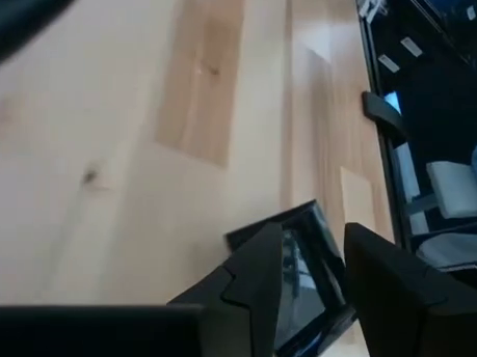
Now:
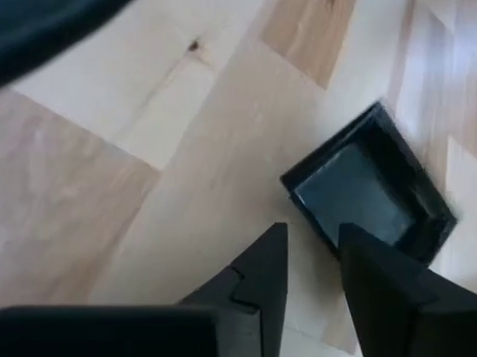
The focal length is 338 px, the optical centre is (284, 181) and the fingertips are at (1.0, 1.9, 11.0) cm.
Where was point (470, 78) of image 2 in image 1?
[350, 102]
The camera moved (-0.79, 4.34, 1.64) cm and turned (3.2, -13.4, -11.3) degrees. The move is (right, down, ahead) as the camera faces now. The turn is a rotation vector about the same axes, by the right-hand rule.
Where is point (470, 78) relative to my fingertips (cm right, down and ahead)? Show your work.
Match in image 1: (350, 102)
Lens distortion: small
With the camera's turn undone = (350, 102) rotated by (-3.2, 13.4, 11.3) degrees = (450, 140)
Parallax in y = 140 - 78 = 62 px
Pixels from centre = 140 - 181 = -41 px
Depth = (focal length × move down - pixels from centre × move ahead) / parallax = (338 × 4.34 - (-41) × 1.64) / 62 = (1466.92 - (-67.24)) / 62 = 1534.16 / 62 = 24.7 cm
Right of the camera ≈ 13.7 cm
Down from the camera ≈ -7.7 cm
Offset = (right, down, depth) - fingertips = (13.7, -7.7, 24.7) - (1.0, 1.9, 11.0) = (12.7, -9.6, 13.7) cm
If I closed now, would that point be between the fingertips? no
